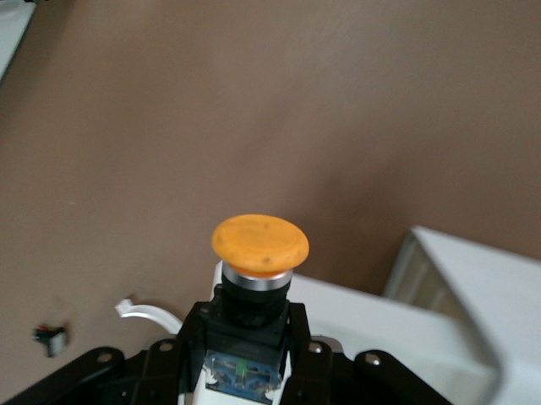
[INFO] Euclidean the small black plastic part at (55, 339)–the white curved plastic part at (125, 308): 18 centimeters
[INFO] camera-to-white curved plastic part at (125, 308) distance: 60 centimeters
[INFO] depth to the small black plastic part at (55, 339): 64 centimeters
